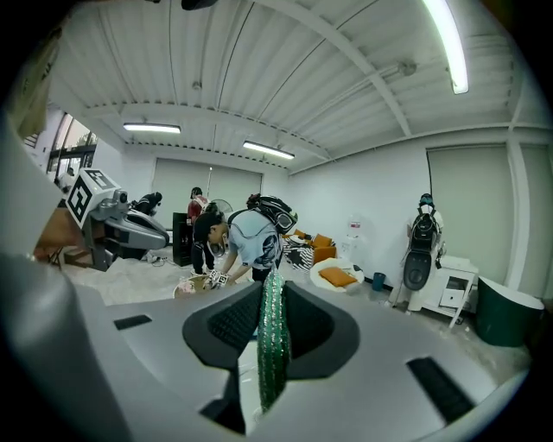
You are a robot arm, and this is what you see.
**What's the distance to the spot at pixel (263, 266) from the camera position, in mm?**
1024 millimetres

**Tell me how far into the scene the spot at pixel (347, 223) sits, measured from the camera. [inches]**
97 inches

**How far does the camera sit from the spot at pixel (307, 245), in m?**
3.44 metres

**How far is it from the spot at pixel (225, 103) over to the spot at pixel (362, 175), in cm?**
300 centimetres

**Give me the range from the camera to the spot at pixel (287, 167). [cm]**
477 centimetres

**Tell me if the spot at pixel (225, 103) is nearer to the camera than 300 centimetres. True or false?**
true

